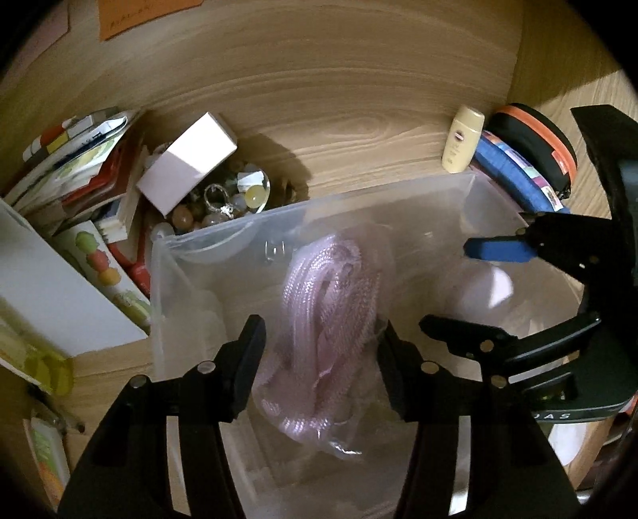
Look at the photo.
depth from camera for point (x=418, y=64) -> 0.193 metres
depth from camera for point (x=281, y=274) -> 0.190 metres
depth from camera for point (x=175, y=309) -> 0.114 metres
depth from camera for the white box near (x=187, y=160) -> 0.133 metres
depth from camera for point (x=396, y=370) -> 0.077 metres
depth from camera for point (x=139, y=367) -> 0.145 metres
